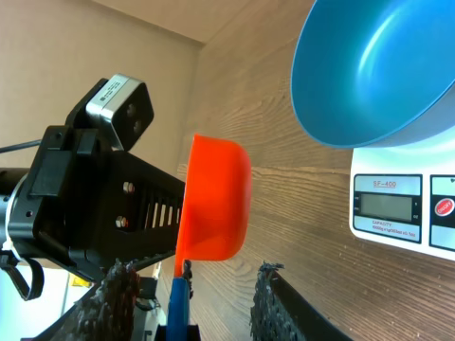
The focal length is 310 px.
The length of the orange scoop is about 5.6 centimetres.
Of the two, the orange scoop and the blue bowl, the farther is the blue bowl.
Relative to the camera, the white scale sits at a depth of 24.2 centimetres.
